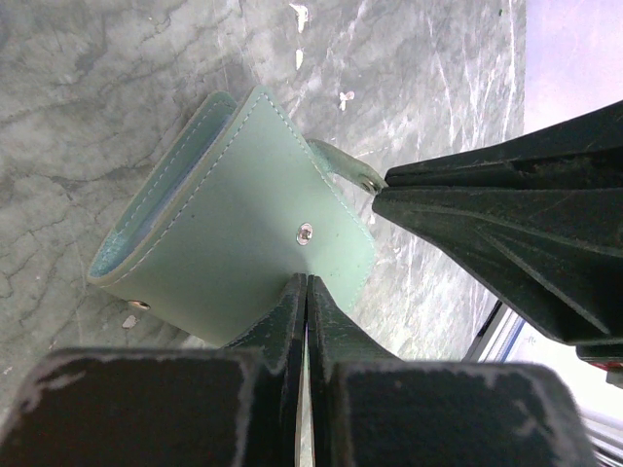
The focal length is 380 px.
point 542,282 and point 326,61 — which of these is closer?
point 542,282

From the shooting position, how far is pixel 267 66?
14.4 cm

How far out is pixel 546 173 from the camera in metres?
0.099

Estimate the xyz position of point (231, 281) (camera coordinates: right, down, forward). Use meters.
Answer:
(-0.026, 0.015, 0.127)

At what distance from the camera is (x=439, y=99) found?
0.243 m

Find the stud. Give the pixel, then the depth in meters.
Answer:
[306, 232], 0.148 meters

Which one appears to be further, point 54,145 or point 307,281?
point 307,281

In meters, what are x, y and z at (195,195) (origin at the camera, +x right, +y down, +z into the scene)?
(-0.033, -0.012, 0.108)

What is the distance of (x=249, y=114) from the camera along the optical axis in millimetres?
117

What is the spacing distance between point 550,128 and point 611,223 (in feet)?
0.106

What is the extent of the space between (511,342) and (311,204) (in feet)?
1.459

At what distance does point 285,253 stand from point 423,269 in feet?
0.515

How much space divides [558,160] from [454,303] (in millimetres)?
246

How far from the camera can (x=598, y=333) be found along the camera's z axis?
4.55 inches

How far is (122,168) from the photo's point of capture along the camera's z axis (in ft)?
0.373

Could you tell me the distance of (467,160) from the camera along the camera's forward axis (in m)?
0.114

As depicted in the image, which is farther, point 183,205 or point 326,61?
point 326,61

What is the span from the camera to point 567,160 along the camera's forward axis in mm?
95
